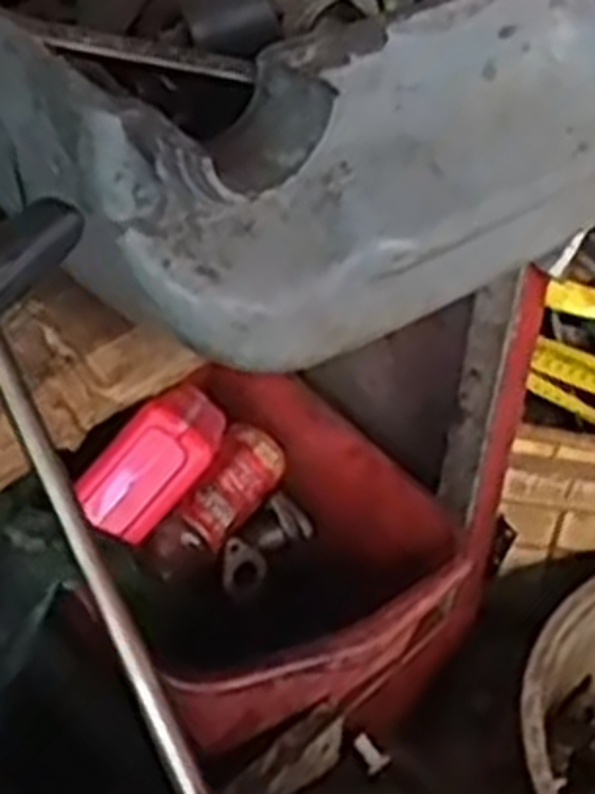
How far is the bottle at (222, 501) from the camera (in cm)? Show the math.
Edges: (269, 435), (163, 580)
Physical size ≈ 13.1 cm
Size in the image = √((269 - 163)² + (580 - 435)²) = 180 px
Focal length ≈ 1360 px
Distance from the camera = focal length × physical size / size in the image = 1360 × 13.1 / 180 = 99.0 cm
